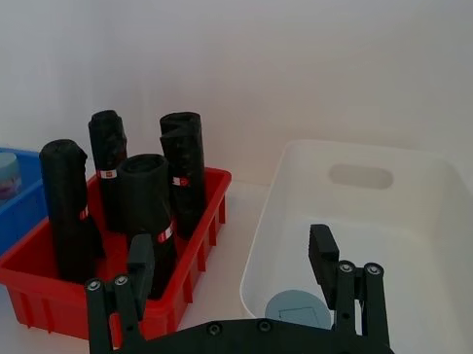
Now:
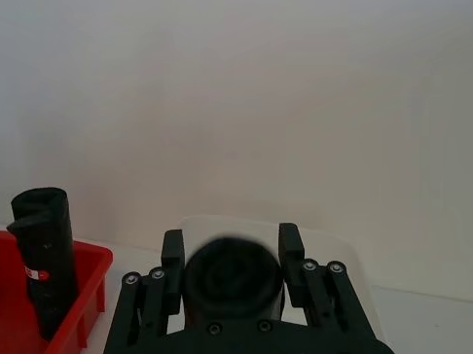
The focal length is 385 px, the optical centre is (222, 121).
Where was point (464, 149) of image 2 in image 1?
out of view
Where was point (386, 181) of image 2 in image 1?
out of view
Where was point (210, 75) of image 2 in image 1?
[309, 19]
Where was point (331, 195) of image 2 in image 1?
[423, 125]
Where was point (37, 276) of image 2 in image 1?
[179, 182]
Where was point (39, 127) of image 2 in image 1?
[161, 78]
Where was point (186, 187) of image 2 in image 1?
[287, 124]
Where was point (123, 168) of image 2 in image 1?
[231, 110]
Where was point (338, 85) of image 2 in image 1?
[429, 18]
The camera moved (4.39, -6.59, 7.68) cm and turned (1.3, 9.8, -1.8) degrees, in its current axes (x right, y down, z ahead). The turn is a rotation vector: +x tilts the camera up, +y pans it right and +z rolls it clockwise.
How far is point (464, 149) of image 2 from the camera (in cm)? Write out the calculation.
In image 1: out of view, so can't triangulate
Estimated depth ≈ 41.3 cm
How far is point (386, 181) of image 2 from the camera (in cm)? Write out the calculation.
In image 1: out of view, so can't triangulate
Estimated depth ≈ 44.0 cm
